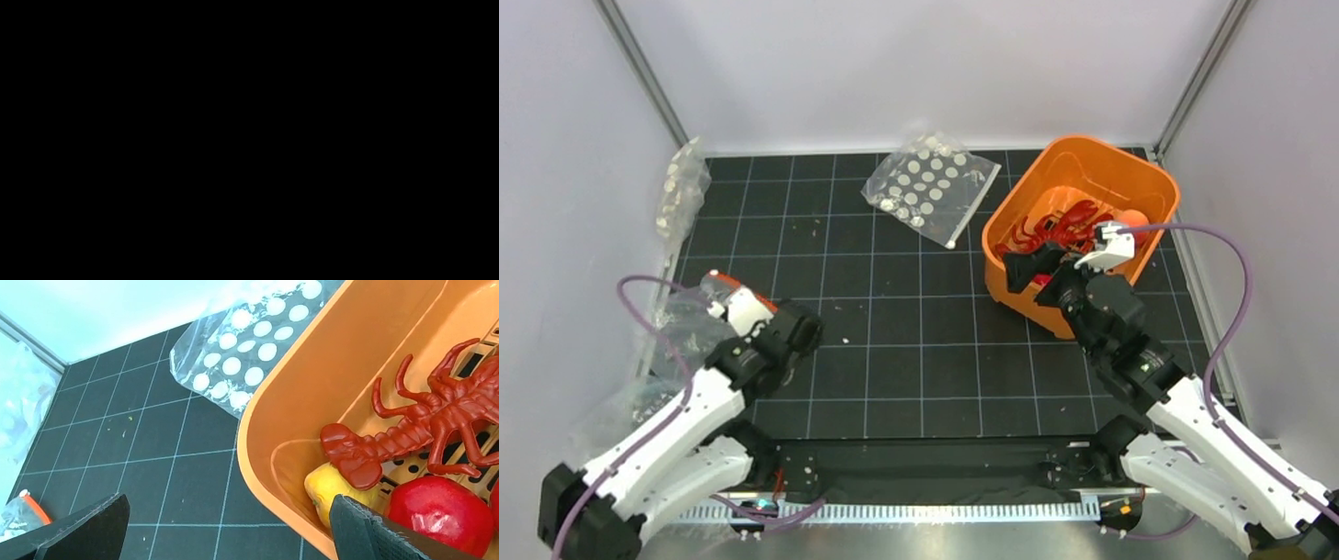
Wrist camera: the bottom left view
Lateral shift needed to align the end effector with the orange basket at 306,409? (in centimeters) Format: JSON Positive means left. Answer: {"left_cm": -6.7}
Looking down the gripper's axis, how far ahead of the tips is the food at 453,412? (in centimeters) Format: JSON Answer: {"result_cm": 14.4}
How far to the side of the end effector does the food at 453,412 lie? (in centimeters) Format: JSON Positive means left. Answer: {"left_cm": -18.7}
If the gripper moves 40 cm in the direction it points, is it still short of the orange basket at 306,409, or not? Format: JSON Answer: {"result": false}
